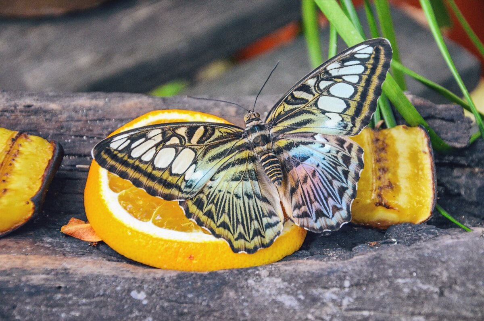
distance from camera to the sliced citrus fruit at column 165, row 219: 21.4 centimetres.
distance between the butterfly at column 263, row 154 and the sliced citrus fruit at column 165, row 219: 3.9 centimetres.
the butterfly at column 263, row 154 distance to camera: 21.8 centimetres.
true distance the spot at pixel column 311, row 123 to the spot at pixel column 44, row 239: 9.9 centimetres.
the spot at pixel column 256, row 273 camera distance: 20.4 centimetres.
